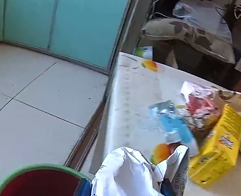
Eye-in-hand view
Which of these two is further from the camera: point column 204, row 129, the blue wrapper at pixel column 172, row 125?
I think point column 204, row 129.

Camera-to-point column 238, row 49 range, in inches?
50.8 in, roughly.

From where this photo was taken, how far away is point column 29, row 169, in inches?
14.2 in or so.

What is the distance between the camera and point column 186, row 150, in inches?
Maybe 4.7 in.

Which is farther from the spot the photo was taken from, point column 29, row 66 or point column 162, row 22?
Point column 29, row 66 is more distant.

What's the range from the camera to point column 154, row 60, in inches?
The depth is 35.8 in.

How far is the blue wrapper at pixel column 172, row 125 to point column 186, row 150, in inches?
Just about 3.5 in.

